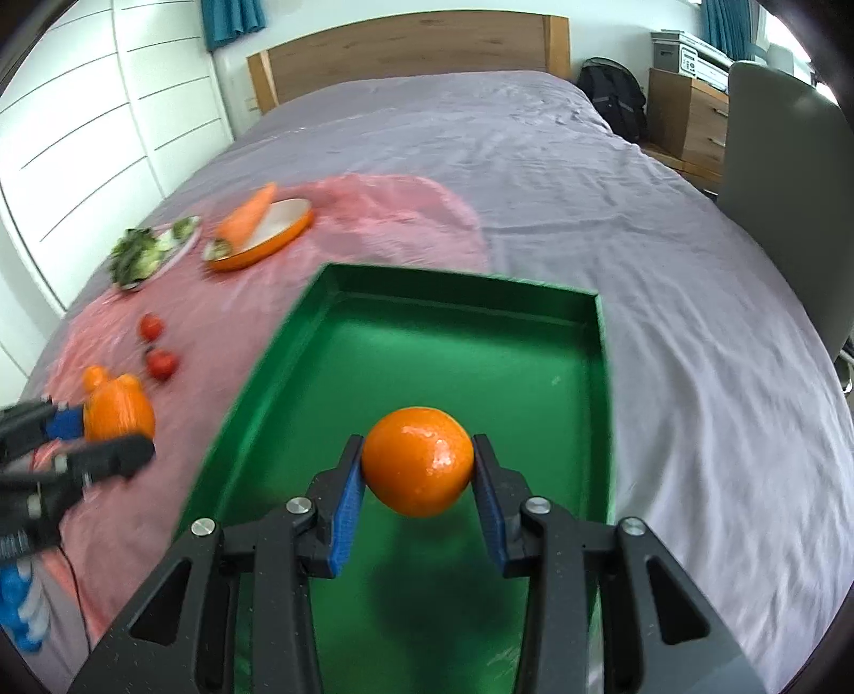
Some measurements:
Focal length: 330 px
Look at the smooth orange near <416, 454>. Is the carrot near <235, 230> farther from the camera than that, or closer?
Farther
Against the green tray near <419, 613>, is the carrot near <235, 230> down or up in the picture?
Up
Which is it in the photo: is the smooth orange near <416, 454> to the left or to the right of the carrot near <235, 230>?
Right
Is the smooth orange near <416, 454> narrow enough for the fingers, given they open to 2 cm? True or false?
False
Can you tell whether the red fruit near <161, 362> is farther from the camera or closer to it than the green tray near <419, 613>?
Farther
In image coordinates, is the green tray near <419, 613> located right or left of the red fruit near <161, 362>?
Right
